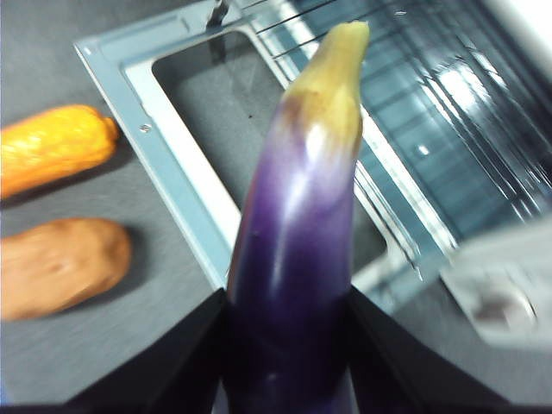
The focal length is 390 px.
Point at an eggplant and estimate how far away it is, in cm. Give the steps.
Location: (291, 258)
Opposite edges: (243, 214), (351, 220)
Apparent size = √((351 - 243)² + (220 - 214)²) = 108 px
Actual size ≈ 2.8 cm
Distance from the camera = focal length × actual size / apparent size = 390 × 2.8 / 108 = 10.1 cm
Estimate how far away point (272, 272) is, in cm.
9.3
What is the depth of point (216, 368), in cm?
10.1
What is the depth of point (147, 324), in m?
0.285
